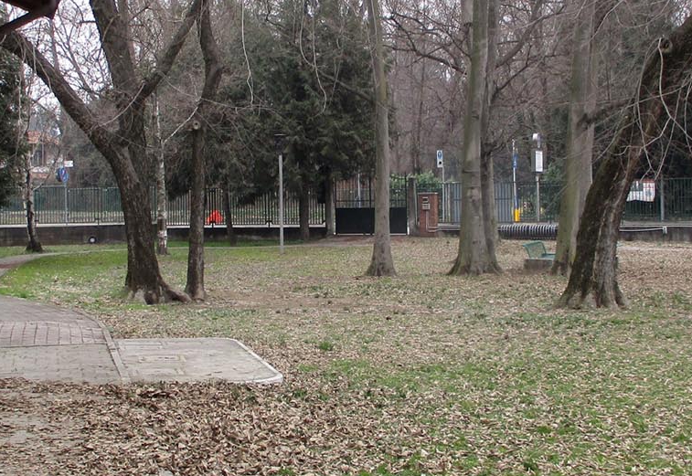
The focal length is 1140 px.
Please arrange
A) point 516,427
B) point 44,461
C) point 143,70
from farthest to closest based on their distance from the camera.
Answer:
point 143,70 > point 516,427 > point 44,461

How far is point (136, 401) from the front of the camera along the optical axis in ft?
30.6

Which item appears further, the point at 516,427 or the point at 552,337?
the point at 552,337

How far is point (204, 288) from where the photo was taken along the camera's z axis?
68.1ft

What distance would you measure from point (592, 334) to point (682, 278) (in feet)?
29.1

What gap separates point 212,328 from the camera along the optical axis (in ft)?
49.7

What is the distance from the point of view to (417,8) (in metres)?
26.1

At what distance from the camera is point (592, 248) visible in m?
17.0

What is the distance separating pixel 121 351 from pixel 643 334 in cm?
635

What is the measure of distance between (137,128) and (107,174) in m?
33.3

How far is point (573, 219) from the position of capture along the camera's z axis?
2288 cm

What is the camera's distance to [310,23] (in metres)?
33.1

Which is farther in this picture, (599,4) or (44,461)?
(599,4)

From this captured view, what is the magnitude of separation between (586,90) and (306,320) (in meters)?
8.13

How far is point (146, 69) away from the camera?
69.0ft

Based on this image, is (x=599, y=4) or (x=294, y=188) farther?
(x=294, y=188)

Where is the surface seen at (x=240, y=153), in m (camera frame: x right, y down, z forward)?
(-3.58, -2.90, 38.67)

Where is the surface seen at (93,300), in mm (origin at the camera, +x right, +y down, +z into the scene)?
(-4215, 1026, 19155)

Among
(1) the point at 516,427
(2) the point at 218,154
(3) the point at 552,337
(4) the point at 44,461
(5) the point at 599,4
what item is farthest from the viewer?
(2) the point at 218,154

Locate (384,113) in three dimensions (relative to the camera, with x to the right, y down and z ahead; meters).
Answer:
(0.81, -2.62, 23.83)

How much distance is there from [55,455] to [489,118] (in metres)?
18.4

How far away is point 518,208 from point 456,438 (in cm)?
3397

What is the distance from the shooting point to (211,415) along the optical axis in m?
8.82
